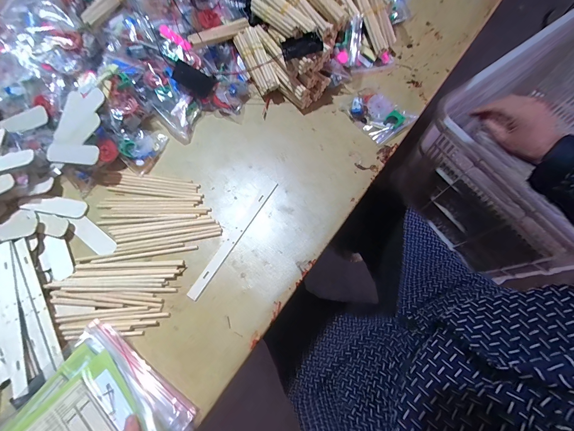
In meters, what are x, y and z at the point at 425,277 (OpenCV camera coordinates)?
(0.248, 0.110, 0.506)

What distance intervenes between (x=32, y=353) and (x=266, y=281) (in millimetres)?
297

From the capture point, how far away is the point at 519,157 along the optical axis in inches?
17.05

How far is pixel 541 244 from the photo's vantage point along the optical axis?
1.770 ft

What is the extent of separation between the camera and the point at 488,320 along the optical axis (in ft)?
0.869

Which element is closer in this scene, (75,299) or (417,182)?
(75,299)

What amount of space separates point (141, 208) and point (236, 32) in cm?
31.4

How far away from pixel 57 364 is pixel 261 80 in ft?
1.558

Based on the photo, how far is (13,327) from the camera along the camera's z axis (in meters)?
0.355

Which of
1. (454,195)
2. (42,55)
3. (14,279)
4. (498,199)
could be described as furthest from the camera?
(454,195)

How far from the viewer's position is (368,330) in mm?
465

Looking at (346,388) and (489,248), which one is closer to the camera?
(346,388)

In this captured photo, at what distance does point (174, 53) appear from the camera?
17.50 inches

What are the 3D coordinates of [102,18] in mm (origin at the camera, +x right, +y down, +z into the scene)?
(-290, -309, 444)

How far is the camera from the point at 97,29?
44.5 cm

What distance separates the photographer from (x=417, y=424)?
0.765 feet

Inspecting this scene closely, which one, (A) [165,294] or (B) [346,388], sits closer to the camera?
(A) [165,294]

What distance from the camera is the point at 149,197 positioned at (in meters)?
0.426

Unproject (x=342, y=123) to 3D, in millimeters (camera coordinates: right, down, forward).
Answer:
(90, -148, 458)

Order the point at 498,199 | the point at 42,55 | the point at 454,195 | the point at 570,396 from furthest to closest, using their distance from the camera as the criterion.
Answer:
the point at 454,195 → the point at 498,199 → the point at 42,55 → the point at 570,396

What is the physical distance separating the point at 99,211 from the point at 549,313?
0.551 metres

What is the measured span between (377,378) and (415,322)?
10.1cm

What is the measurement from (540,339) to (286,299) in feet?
0.819
